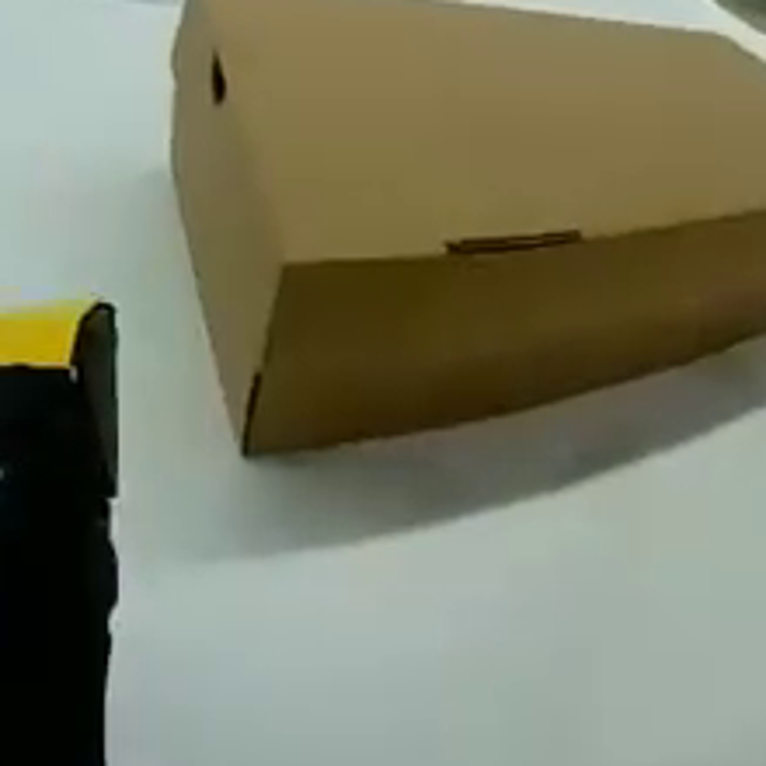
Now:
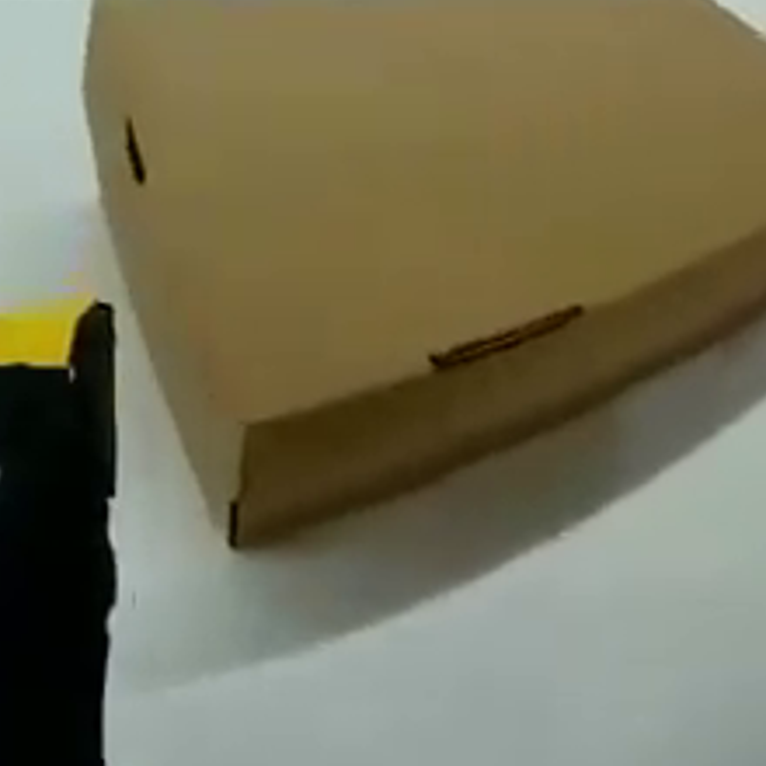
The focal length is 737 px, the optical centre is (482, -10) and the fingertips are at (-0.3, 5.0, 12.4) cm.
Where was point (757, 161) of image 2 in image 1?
[757, 164]
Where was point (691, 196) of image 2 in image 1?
[690, 178]
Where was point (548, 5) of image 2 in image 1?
[578, 29]
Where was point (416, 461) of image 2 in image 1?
[429, 389]
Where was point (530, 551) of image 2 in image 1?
[537, 500]
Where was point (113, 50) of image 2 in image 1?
[206, 9]
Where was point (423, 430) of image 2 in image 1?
[440, 341]
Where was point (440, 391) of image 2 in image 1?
[457, 295]
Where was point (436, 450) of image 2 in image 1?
[450, 379]
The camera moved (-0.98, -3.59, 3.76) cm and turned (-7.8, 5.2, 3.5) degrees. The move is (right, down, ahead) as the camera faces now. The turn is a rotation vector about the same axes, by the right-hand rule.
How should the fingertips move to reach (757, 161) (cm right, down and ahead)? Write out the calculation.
Match in image 1: (757, 164)
Lens distortion: large, but it mostly cancels out here
With the camera's turn undone = (757, 164) rotated by (7.8, -5.2, -3.5) degrees = (685, 43)
Disparity in y = 43 − 161 = -118 px
Pixels from centre = 43 − (-10) = 53 px
Depth = (focal length × move down − pixels from centre × move ahead) / disparity = (737 × (-3.59) − 53 × 3.76) / (-118) = (-2645.83 − 199.28) / (-118) = -2845.11 / (-118) = 24.1 cm
Right of the camera ≈ 9.7 cm
Down from the camera ≈ 6.0 cm
Offset = (right, down, depth) − fingertips = (9.7, 6.0, 24.1) − (-0.3, 5.0, 12.4) = (10.0, 1.0, 11.7) cm
Between the fingers? no
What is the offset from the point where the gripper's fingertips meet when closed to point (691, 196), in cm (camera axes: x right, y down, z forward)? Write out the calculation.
Match in image 1: (690, 178)
Lens distortion: large, but it mostly cancels out here
With the camera's turn undone = (690, 178) rotated by (7.8, -5.2, -3.5) degrees = (623, 61)
Disparity in y = 61 − 196 = -135 px
Pixels from centre = 61 − (-10) = 71 px
Depth = (focal length × move down − pixels from centre × move ahead) / disparity = (737 × (-3.59) − 71 × 3.76) / (-135) = (-2645.83 − 266.96) / (-135) = -2912.79 / (-135) = 21.6 cm
Right of the camera ≈ 6.5 cm
Down from the camera ≈ 6.4 cm
Offset = (right, down, depth) − fingertips = (6.5, 6.4, 21.6) − (-0.3, 5.0, 12.4) = (6.8, 1.4, 9.2) cm
Between the fingers? no
